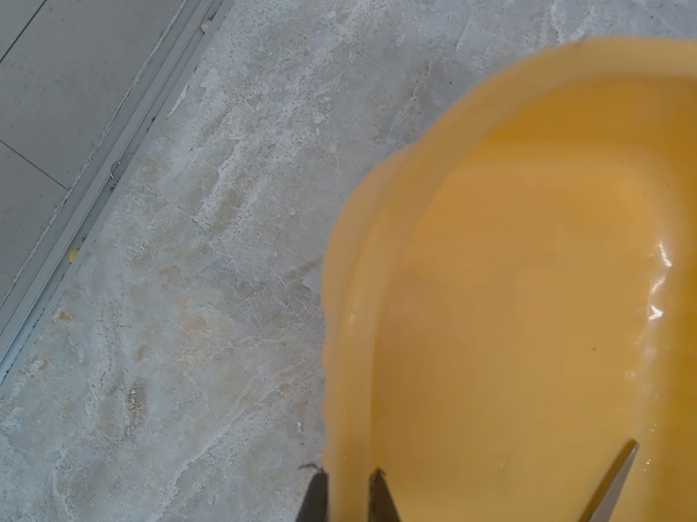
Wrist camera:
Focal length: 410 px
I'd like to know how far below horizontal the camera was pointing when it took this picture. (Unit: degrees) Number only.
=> 71
